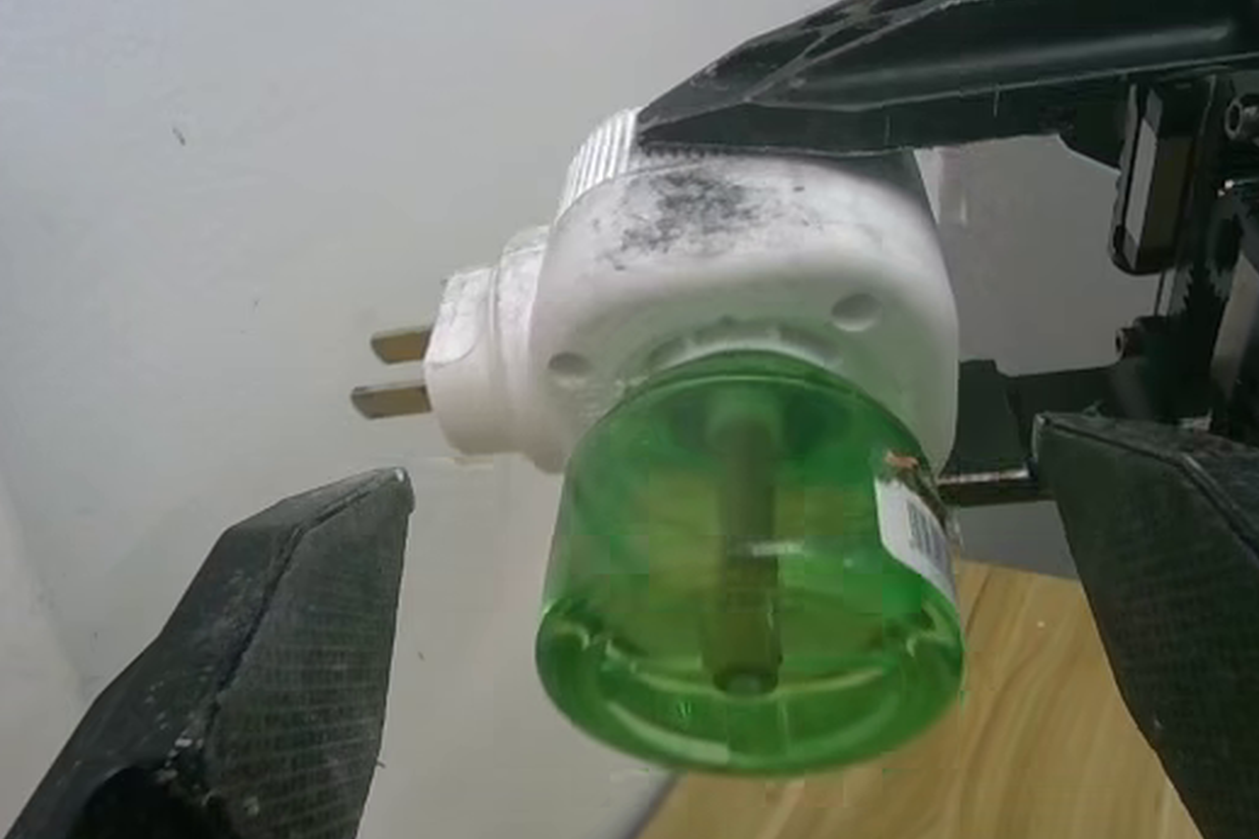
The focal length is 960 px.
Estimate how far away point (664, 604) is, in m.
0.086
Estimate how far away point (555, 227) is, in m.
0.109
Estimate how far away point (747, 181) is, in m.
0.103
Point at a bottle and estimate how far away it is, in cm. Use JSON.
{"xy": [752, 575], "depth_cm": 8.4}
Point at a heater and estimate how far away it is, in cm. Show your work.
Position in the image: (720, 285)
Edge pixels: (652, 151), (666, 764)
Size in pixels = √((666 − 652)² + (764 − 151)²) = 613 px
Physical size ≈ 6.5 cm
Distance from the camera = focal length × physical size ÷ size in pixels = 960 × 6.5 ÷ 613 = 10.2 cm
